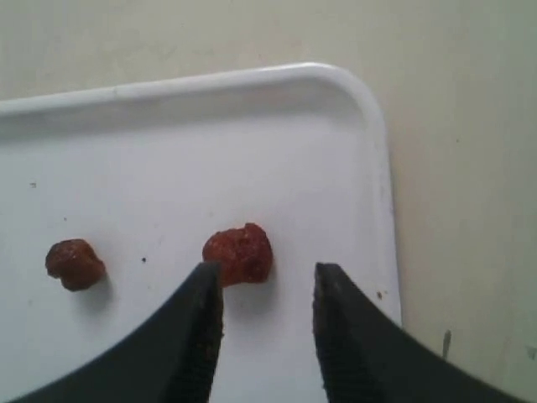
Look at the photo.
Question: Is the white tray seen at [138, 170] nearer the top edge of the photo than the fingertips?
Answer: Yes

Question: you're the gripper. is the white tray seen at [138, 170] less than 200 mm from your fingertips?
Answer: Yes

